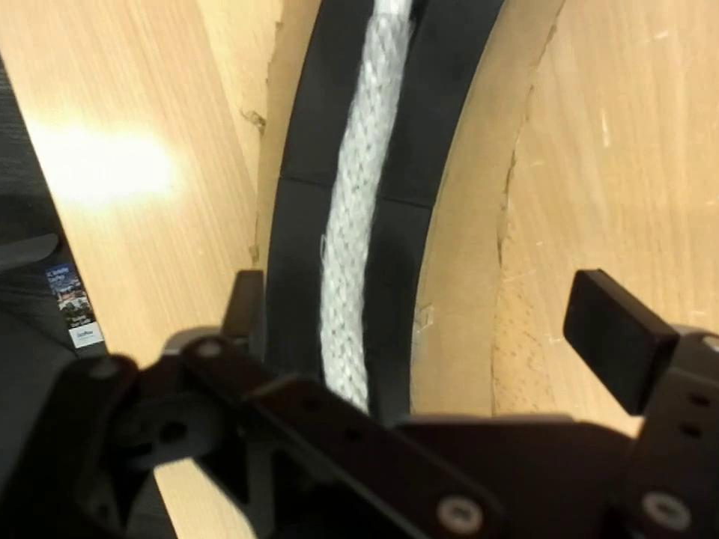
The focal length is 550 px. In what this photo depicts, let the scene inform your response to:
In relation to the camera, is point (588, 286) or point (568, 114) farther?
point (568, 114)

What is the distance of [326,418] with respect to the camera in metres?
0.087

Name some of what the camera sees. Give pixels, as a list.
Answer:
- rope [358, 195]

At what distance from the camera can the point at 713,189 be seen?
0.879 feet

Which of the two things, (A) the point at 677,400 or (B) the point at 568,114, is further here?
(B) the point at 568,114

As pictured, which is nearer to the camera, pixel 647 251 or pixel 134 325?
pixel 647 251

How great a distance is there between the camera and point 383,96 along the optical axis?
0.655 feet

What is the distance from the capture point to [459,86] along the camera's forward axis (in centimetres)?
20.4

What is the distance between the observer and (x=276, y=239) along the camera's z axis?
0.228 meters

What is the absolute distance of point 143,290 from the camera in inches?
13.03

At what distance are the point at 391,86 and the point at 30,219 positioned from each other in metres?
1.418

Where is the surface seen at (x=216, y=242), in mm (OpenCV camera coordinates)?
(-84, -16, 315)

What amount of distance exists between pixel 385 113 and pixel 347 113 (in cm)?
1.6

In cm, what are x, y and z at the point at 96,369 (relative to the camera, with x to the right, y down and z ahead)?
(-5.1, 2.0, 10.4)

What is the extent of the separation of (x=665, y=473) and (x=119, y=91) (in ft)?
1.036

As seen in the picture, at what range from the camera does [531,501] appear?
8.2 centimetres

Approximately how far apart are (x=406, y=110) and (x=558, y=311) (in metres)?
0.147

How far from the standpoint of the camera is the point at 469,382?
0.824ft
